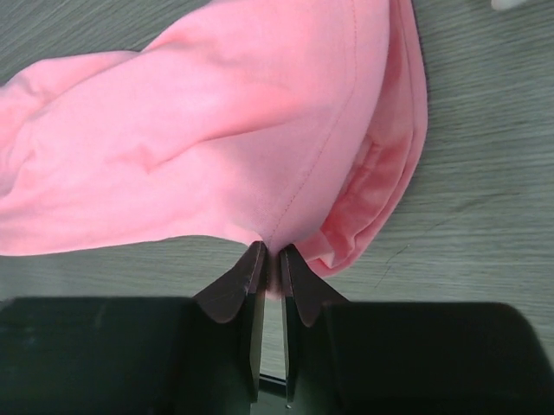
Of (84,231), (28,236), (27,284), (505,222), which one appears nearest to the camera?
(505,222)

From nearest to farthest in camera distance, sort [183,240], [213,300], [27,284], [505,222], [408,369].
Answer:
[408,369], [213,300], [505,222], [183,240], [27,284]

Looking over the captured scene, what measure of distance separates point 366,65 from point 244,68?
7.4 centimetres

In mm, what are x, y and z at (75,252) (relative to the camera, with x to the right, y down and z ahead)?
(-238, 54, 394)

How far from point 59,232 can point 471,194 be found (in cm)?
38.3

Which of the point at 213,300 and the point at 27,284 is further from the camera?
the point at 27,284

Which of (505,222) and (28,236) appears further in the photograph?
(28,236)

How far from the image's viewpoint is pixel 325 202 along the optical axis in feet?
0.524

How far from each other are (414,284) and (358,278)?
34mm

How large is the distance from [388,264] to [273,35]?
146 millimetres

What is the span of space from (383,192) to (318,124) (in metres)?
0.049

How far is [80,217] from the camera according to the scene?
0.334 m

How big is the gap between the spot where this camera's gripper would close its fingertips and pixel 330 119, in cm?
7.5

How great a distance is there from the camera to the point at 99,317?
0.109 ft

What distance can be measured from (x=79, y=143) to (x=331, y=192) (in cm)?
25.5

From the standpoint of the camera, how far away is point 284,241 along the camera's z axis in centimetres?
14.6

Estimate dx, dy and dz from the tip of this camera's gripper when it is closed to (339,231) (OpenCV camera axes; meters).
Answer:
(0.037, -0.004, 0.042)

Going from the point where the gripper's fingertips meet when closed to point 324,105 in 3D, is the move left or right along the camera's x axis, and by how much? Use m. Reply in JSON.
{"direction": "right", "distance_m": 0.027}

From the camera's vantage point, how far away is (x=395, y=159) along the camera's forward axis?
17.3 cm

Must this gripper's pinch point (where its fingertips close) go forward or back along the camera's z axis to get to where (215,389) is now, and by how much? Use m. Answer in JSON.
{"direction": "back", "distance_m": 0.090}

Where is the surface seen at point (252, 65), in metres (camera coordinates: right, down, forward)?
(-0.015, -0.082, 0.195)

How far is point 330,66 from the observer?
171mm

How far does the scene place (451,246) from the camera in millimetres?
181

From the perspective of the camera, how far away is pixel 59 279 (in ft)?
1.442

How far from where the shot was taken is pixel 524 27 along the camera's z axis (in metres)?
0.139

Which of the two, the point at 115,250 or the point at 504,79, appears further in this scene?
the point at 115,250

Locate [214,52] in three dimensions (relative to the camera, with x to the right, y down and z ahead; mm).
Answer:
(-39, -94, 204)
